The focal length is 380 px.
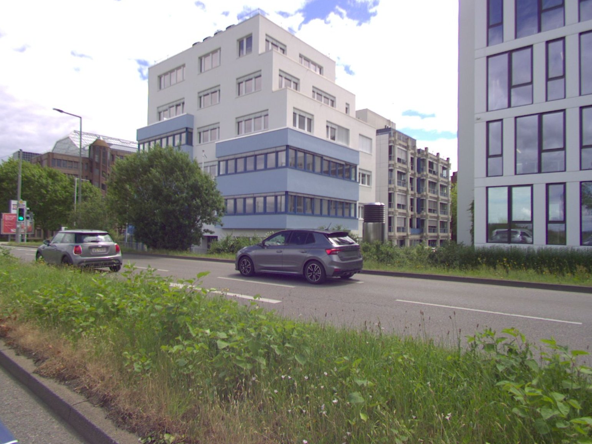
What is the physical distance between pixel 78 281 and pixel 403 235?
2282 inches

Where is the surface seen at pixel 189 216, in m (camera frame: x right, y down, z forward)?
(-5.93, -0.31, 21.12)

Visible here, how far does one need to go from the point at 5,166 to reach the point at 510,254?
77452 millimetres

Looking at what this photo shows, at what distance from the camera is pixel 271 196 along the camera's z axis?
3189 centimetres

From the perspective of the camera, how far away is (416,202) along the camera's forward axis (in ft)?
226

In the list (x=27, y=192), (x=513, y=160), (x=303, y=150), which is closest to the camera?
(x=513, y=160)

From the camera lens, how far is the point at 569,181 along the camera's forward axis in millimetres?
18943

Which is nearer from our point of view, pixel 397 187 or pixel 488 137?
pixel 488 137

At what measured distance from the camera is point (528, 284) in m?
9.48

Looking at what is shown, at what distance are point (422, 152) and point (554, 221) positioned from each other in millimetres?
51728

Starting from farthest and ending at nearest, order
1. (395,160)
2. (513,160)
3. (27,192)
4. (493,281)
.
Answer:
(27,192)
(395,160)
(513,160)
(493,281)

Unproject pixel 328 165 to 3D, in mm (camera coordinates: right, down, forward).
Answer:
(2968, -5153, 35812)

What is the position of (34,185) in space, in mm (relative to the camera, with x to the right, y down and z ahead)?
(-44770, -6140, 64200)

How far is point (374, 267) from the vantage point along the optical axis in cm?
944

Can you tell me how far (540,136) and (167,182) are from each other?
67.0ft

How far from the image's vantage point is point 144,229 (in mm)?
21287

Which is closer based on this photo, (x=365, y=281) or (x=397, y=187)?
(x=365, y=281)

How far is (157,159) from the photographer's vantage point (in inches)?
839

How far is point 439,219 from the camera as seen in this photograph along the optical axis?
241 feet

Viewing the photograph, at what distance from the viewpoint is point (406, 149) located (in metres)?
62.7

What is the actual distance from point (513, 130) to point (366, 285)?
1541cm

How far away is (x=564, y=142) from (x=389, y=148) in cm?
4158

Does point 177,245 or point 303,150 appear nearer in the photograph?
point 177,245
